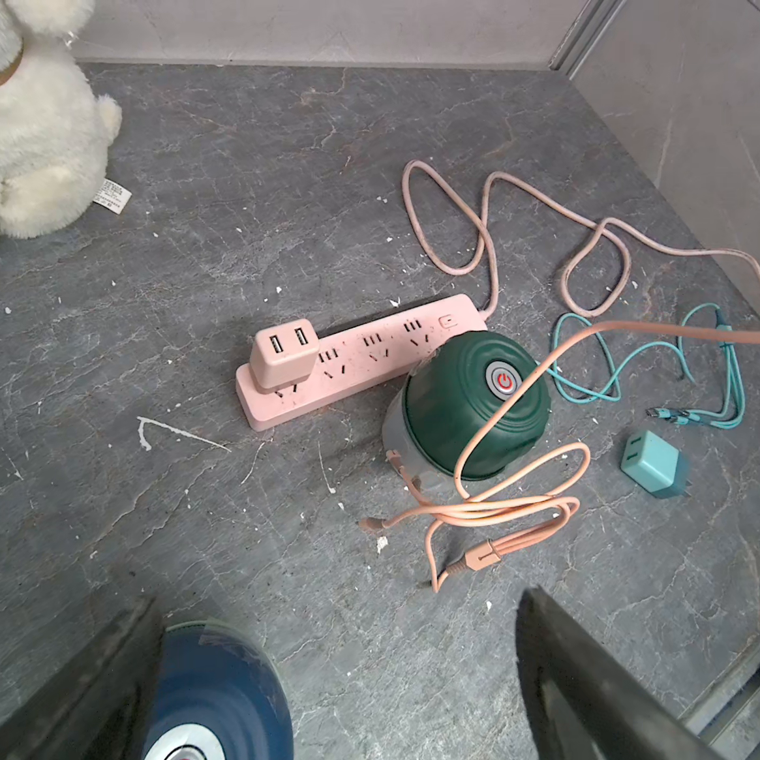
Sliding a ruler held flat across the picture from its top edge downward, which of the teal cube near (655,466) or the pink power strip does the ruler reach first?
the pink power strip

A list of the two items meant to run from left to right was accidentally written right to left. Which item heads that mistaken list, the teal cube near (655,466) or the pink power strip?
the teal cube

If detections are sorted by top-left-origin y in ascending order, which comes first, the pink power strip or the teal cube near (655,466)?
the pink power strip

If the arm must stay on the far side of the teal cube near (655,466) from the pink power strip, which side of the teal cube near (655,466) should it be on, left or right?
right

